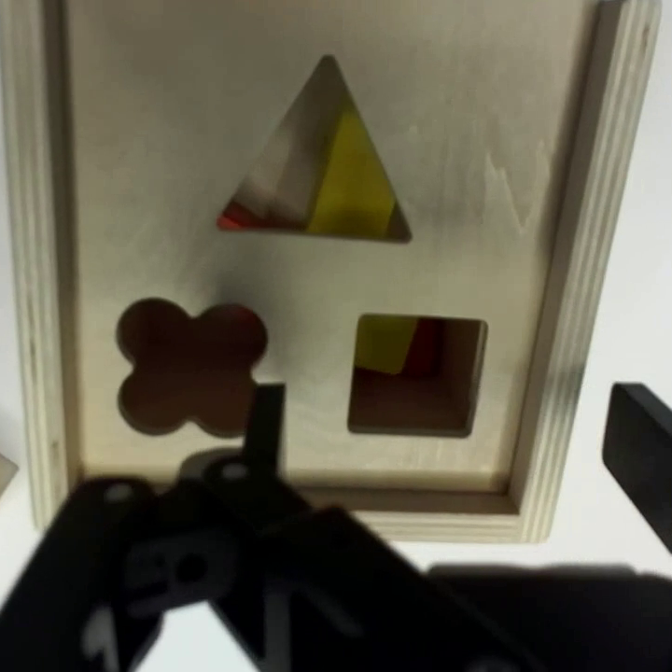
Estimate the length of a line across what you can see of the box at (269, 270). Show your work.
Actual size ≈ 14.1 cm
Endpoints: (16, 270), (603, 270)
Apparent size = 603 − 16 = 587 px
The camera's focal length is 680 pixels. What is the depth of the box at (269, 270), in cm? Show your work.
Distance = focal length × actual size ÷ apparent size = 680 × 14.1 ÷ 587 = 16.3 cm
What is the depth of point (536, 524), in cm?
19.2
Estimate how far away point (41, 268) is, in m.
0.158
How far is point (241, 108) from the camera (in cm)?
15.8
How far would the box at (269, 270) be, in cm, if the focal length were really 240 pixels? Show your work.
Distance = focal length × actual size ÷ apparent size = 240 × 14.1 ÷ 587 = 5.8 cm
